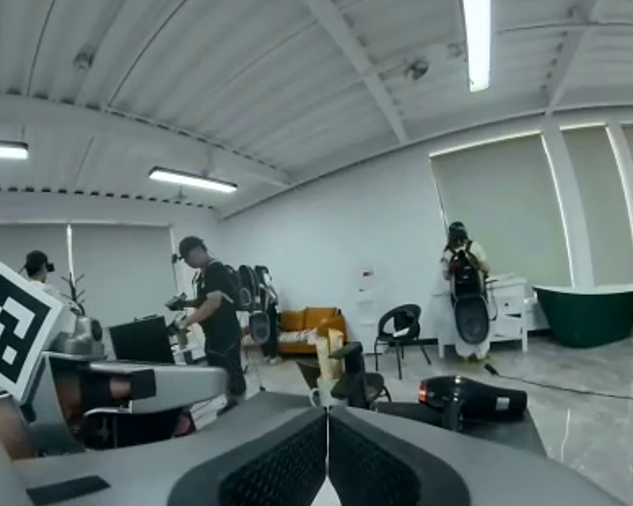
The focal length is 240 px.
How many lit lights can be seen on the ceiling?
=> Three lights
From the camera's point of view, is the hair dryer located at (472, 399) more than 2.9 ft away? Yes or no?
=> No
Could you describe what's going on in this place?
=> People wearing bulky backpack-like gear are standing at work spots around a bright white room with a shiny floor. There is an orange sofa, a black chair, a white cabinet and a dark green bathtub along the walls. In the foreground, a black hair dryer lies on a dark surface just beyond the gripper's jaws.
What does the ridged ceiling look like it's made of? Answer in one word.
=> Metal
